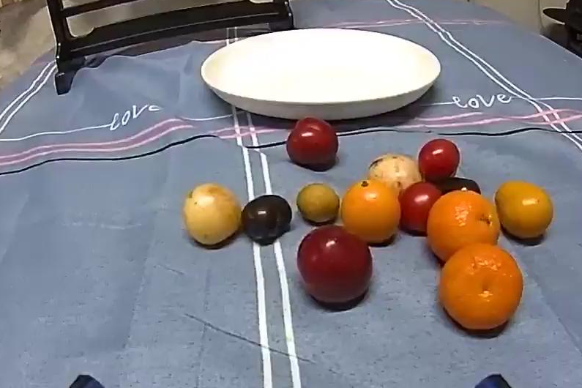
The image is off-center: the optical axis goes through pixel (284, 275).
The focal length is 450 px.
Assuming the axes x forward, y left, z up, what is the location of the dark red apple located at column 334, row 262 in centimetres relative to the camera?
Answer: 22.5, -2.3, -0.7
